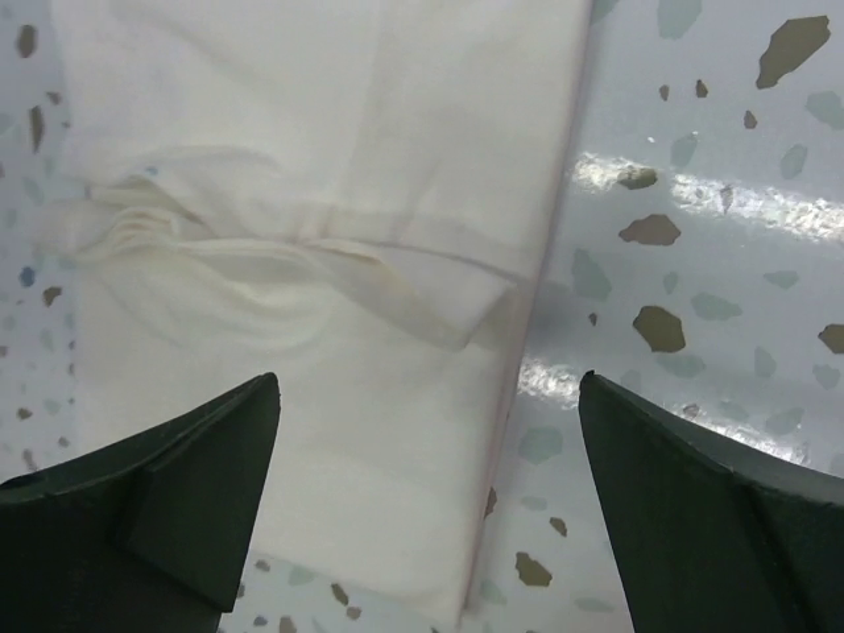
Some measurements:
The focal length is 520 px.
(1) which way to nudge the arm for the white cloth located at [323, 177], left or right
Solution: Left.
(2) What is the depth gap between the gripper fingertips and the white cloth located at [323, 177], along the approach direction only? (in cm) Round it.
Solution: That'd be 12 cm.
